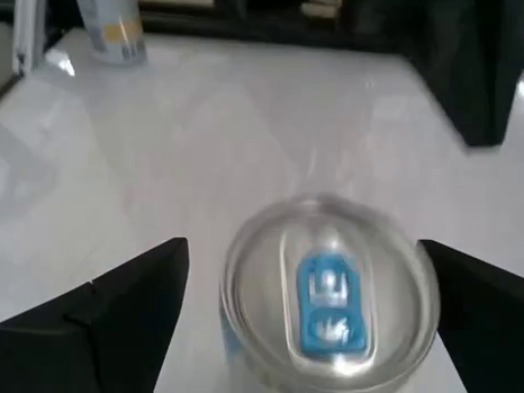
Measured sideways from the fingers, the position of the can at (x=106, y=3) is 175 mm left.
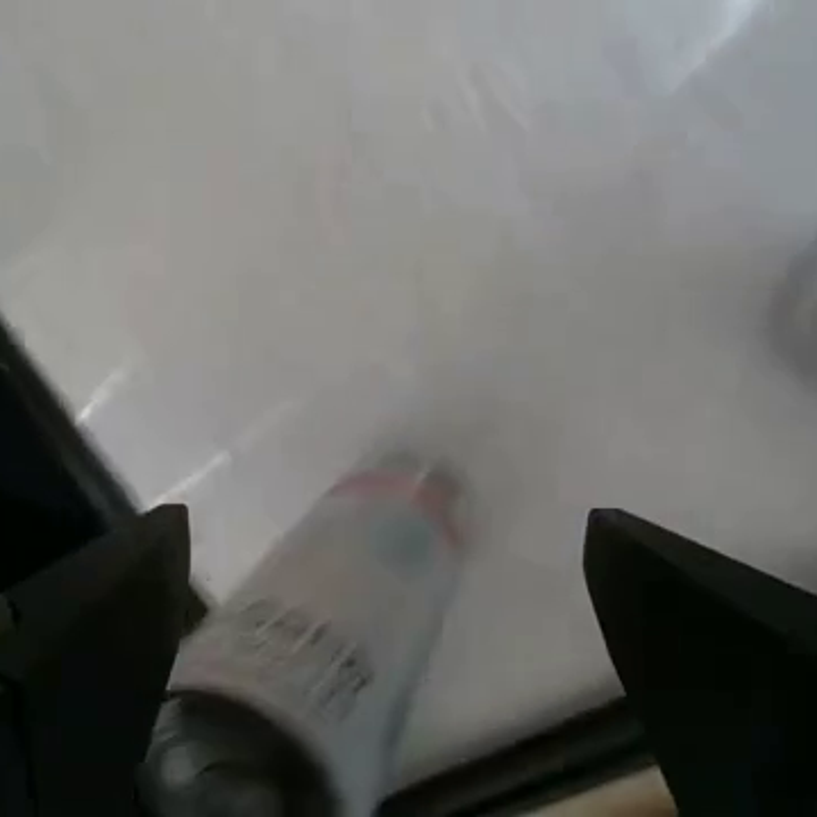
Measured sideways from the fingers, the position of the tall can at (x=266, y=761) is 22 mm left.
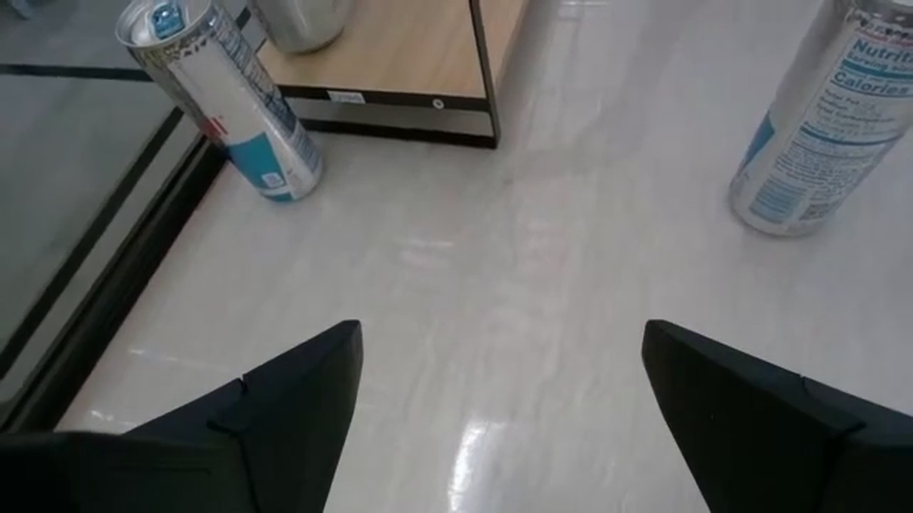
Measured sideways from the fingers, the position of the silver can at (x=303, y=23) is 120 mm left.
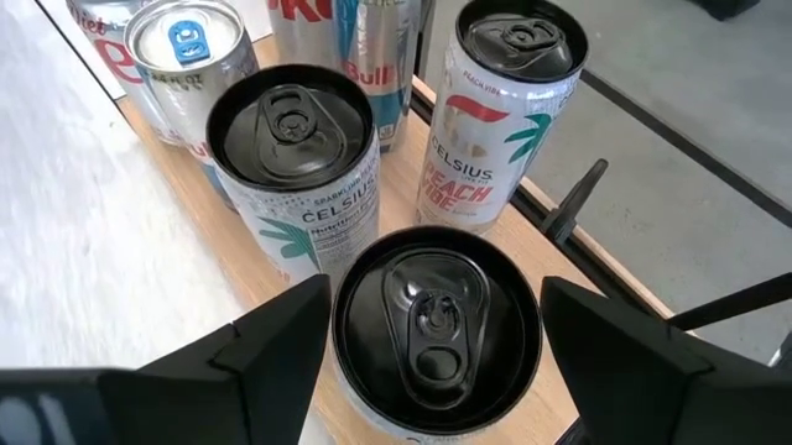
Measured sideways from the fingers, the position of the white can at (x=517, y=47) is 36 mm right.
